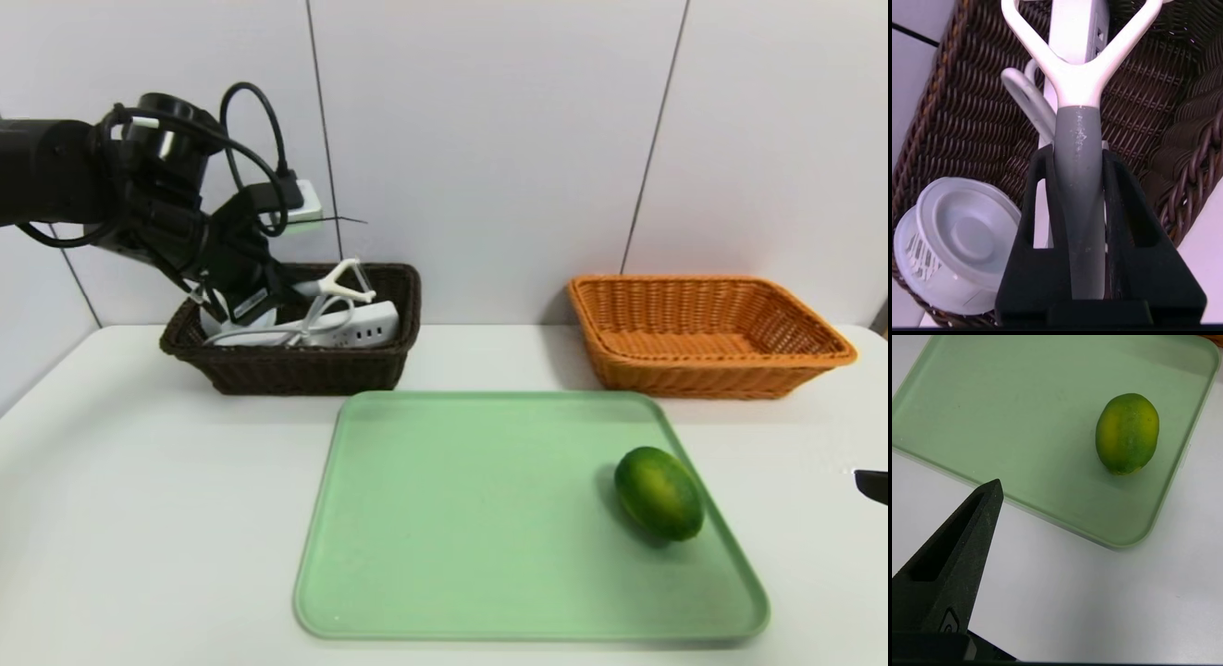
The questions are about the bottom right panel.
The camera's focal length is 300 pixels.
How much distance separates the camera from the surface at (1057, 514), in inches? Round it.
13
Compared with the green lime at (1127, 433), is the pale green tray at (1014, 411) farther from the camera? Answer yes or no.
yes
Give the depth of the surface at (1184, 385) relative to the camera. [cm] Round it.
34
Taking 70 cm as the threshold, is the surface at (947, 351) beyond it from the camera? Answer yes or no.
no
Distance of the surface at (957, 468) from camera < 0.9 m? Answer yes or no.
yes
